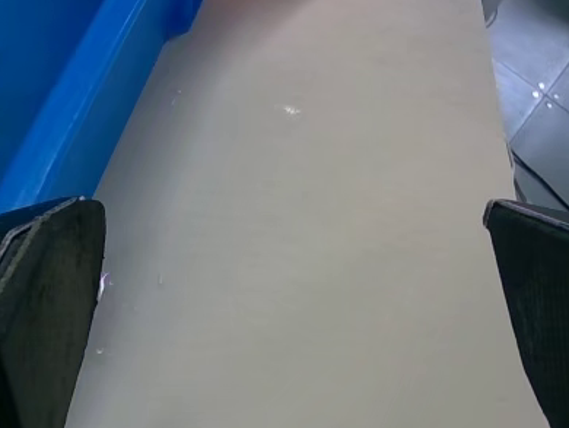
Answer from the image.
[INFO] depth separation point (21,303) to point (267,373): 12.9 cm.
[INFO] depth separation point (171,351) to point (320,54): 8.7 cm.
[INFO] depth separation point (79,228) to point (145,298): 10.9 cm.
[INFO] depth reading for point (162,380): 18.0 cm.
